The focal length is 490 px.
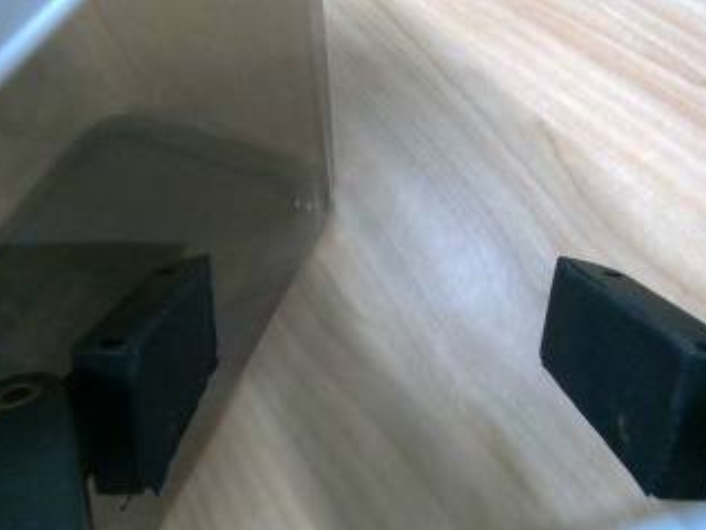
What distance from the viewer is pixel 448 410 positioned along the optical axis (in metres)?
0.14

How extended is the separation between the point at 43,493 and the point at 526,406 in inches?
4.71

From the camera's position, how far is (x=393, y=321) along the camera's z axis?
0.498 feet

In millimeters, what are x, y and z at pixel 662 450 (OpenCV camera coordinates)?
(45, 27, 72)

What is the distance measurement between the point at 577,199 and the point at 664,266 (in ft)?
0.11

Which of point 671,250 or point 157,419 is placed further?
point 671,250

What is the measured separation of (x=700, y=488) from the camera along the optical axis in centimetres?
7.3

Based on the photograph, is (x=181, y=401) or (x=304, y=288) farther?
(x=304, y=288)

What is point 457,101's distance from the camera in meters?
0.19

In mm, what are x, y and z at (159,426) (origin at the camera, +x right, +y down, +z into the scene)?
(-30, 25, 73)

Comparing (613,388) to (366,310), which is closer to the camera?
(613,388)

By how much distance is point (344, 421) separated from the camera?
5.46 inches

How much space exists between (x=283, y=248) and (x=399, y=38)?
114 millimetres

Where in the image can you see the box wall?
[136, 143]

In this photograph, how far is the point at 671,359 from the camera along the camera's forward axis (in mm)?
71

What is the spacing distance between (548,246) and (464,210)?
2.9 cm

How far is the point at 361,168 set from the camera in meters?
0.18

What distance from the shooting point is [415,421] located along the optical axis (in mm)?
137
